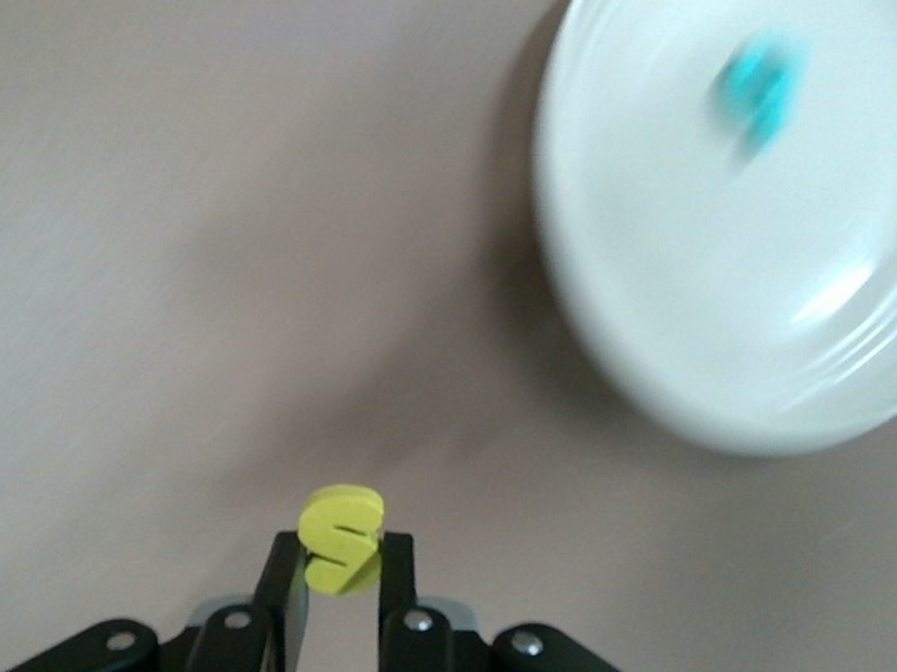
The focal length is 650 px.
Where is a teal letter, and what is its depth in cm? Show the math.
Pixel: (762, 86)
Edges: (725, 124), (795, 54)
Apparent size = √((795 - 725)² + (124 - 54)²) = 99 px
Actual size ≈ 3.6 cm
Depth = focal length · actual size / apparent size = 650 · 3.6 / 99 = 23.6 cm
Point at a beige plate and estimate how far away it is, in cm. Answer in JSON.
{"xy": [653, 336], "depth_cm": 23.0}
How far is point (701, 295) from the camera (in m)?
0.233
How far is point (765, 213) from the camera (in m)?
0.235
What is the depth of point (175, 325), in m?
0.206
